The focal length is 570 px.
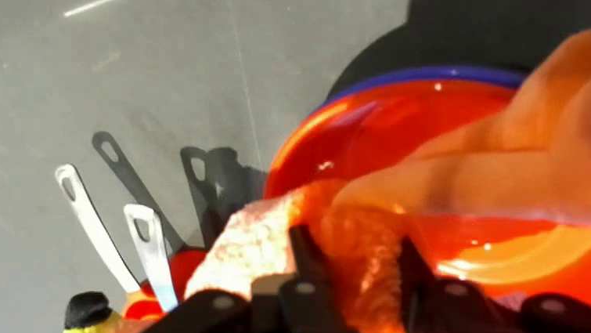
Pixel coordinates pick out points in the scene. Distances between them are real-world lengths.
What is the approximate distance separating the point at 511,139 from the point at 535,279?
0.099 meters

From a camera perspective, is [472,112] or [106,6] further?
[106,6]

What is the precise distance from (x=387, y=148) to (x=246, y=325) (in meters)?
0.130

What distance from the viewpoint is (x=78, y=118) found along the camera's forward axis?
1.074 feet

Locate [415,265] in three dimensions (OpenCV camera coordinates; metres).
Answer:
(0.030, 0.025, 0.145)

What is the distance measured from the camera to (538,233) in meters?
0.220

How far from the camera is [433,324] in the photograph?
12.7cm

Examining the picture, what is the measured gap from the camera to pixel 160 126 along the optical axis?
30.3 centimetres

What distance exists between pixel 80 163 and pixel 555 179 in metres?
0.284

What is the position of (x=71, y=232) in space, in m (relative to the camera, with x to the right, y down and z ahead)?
(-0.159, 0.046, 0.393)

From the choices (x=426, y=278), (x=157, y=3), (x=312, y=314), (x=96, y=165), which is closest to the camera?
(x=312, y=314)

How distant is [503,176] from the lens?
0.148 meters

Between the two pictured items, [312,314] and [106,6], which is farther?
[106,6]

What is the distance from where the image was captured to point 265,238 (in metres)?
0.169

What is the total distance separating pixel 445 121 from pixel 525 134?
0.064 metres

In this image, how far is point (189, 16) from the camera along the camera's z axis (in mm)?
260

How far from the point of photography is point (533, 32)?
20.8 cm

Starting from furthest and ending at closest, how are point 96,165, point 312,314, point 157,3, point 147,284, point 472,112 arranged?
point 96,165, point 147,284, point 157,3, point 472,112, point 312,314

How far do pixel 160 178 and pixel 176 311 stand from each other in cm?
21.9

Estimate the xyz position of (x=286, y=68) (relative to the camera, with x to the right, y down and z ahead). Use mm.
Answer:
(-4, -42, 253)

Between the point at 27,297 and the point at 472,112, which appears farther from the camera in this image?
the point at 27,297

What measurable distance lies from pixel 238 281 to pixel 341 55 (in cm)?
11.4

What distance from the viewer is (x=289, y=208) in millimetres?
172
